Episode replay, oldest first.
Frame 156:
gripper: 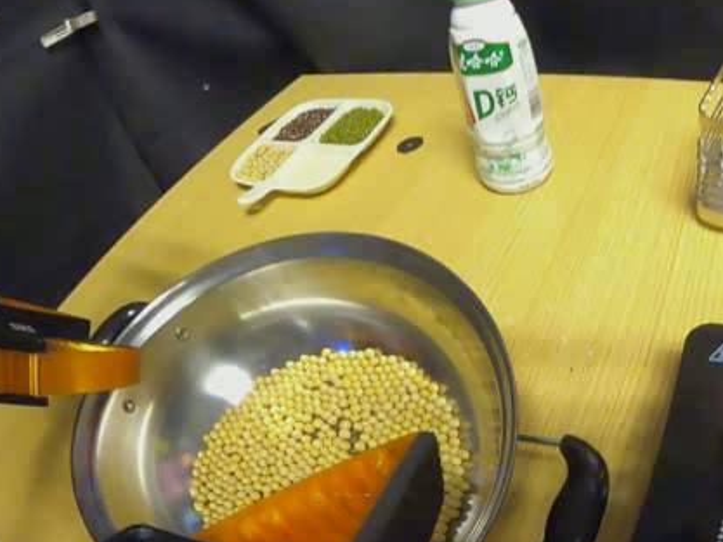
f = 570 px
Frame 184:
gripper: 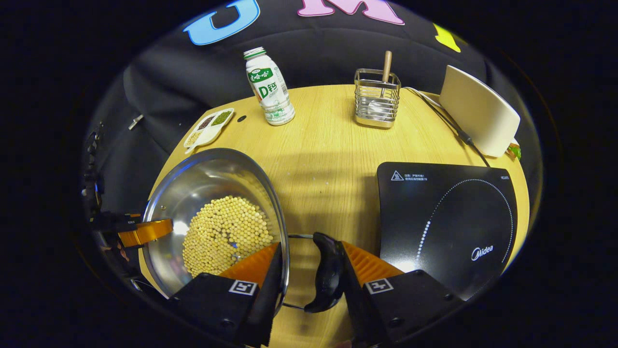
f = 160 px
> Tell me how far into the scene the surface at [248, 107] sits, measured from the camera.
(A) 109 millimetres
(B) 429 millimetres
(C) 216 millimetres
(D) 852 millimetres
B
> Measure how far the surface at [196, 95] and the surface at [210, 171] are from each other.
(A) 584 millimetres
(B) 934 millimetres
A
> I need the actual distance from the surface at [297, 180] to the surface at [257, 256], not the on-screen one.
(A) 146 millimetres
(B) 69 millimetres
A
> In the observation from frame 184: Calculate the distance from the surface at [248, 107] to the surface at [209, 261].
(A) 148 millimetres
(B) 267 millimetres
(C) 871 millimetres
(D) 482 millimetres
D
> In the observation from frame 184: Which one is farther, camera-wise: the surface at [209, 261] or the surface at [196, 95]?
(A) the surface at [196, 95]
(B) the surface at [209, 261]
A
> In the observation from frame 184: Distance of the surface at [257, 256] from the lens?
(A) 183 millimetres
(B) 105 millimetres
B
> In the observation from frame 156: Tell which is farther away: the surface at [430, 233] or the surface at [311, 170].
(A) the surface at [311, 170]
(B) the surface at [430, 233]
A
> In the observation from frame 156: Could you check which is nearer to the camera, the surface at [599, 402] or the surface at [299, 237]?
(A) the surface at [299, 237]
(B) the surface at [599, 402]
B
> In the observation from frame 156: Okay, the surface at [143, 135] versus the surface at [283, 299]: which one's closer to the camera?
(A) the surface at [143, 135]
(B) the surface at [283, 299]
B
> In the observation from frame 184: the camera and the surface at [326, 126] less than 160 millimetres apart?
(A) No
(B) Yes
A
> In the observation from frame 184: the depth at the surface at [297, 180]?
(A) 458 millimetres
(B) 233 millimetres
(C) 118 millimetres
B
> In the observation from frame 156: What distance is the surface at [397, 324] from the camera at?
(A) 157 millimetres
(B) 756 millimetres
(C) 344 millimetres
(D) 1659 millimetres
C
